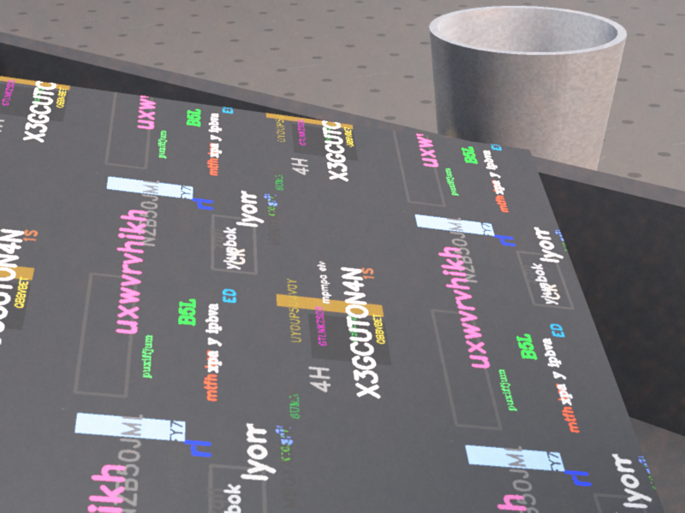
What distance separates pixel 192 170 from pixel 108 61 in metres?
0.211

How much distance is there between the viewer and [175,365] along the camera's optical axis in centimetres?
20.4

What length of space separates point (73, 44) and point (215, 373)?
594 millimetres

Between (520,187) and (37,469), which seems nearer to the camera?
(37,469)

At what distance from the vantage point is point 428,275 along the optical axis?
9.44 inches

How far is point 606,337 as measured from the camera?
0.343 m

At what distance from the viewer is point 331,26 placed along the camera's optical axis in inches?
31.44

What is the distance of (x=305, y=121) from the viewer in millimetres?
277

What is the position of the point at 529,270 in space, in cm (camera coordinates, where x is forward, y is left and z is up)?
(24.9, -4.1, -0.3)

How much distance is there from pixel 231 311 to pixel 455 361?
45 millimetres

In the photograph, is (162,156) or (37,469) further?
(162,156)

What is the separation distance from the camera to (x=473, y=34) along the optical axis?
1.421 ft

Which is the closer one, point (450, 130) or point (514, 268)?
point (514, 268)

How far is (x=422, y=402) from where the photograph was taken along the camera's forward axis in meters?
0.210

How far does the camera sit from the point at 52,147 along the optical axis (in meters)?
0.247

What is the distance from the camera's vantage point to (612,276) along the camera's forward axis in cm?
33.5

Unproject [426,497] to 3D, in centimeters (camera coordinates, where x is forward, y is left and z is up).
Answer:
(19.2, -1.4, -4.1)

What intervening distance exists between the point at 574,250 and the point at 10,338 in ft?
0.622

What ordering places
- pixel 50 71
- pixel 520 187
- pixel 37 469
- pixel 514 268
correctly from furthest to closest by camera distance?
pixel 50 71 > pixel 520 187 > pixel 514 268 > pixel 37 469

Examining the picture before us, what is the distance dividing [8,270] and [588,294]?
188mm

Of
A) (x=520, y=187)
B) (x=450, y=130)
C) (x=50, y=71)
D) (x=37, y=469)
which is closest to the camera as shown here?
(x=37, y=469)

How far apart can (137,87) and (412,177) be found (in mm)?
194

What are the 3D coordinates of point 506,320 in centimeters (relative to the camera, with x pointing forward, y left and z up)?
(23.4, -3.4, -1.3)
